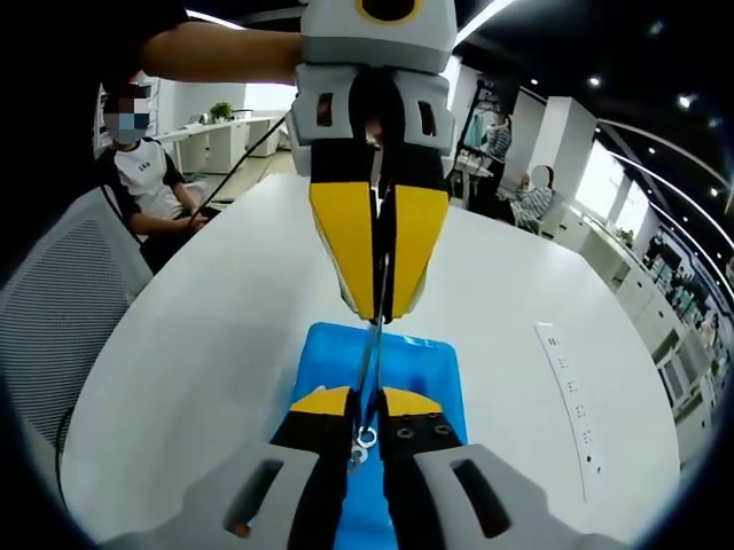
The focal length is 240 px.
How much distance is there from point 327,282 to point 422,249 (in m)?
0.24

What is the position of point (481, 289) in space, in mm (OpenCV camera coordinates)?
(182, 16, 362)

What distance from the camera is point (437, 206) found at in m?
0.08

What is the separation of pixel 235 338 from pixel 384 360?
0.15m

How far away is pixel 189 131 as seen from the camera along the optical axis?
182.2 cm

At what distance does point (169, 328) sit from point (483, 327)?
386mm

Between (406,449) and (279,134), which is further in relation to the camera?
(279,134)

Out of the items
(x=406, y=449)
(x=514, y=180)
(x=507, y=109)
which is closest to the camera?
(x=406, y=449)

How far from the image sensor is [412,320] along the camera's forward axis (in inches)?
11.17

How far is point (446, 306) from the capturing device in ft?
1.03

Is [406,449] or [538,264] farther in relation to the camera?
[538,264]

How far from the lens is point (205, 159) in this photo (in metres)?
2.52

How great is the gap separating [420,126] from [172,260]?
0.36 m

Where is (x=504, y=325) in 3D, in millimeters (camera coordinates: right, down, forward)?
(194, 66, 305)

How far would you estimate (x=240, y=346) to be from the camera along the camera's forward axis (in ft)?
0.68

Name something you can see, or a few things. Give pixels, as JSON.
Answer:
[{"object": "tweezers", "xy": [373, 344]}, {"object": "washer", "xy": [365, 437]}]

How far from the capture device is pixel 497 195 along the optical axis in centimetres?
196.0

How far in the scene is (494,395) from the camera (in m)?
0.21
